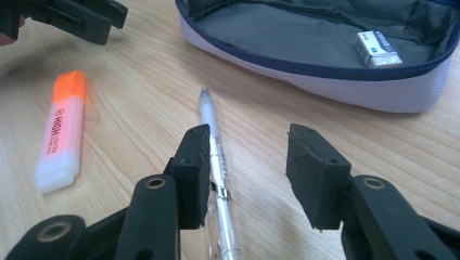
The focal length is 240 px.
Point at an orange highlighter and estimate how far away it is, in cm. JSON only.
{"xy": [58, 166], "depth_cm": 15.1}
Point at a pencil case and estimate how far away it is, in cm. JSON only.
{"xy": [286, 38], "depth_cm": 21.3}
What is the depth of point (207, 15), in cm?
25.0
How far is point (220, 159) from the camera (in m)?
0.14
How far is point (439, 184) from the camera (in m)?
0.12
